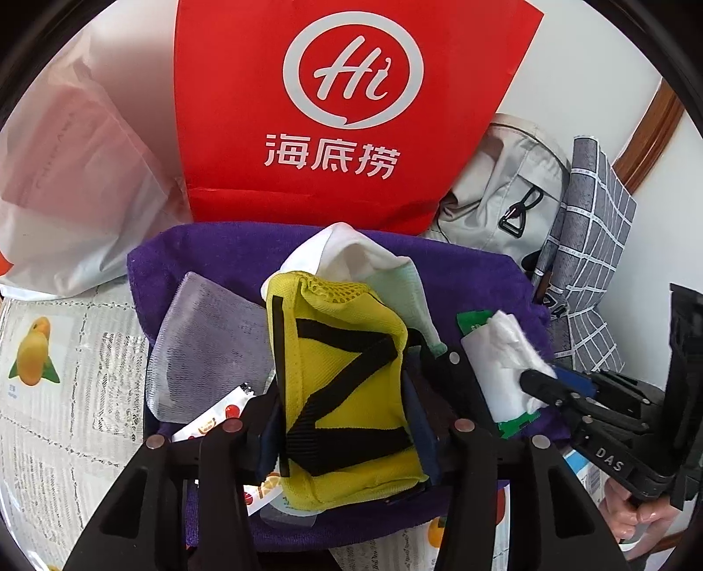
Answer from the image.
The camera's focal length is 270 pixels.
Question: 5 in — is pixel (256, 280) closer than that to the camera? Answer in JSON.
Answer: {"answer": false}

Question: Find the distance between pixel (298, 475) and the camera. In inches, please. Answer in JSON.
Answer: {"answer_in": 3}

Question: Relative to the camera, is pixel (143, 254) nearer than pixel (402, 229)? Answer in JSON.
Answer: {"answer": true}

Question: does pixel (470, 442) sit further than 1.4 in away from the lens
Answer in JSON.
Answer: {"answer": true}

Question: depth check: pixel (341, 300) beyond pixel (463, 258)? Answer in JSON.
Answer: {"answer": false}

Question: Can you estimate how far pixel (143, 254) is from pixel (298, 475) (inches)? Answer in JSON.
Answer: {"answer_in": 6}

